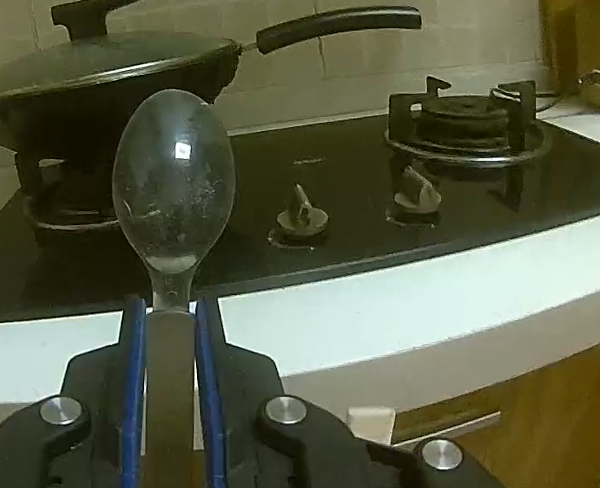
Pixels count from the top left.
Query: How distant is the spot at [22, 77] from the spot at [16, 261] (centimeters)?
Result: about 16.3 centimeters
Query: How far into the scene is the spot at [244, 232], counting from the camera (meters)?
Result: about 0.418 meters
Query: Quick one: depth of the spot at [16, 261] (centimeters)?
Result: about 38.7 centimeters
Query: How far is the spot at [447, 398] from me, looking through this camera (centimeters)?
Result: about 30.6 centimeters
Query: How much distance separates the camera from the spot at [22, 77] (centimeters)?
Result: about 37.1 centimeters
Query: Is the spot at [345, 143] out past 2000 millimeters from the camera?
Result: no
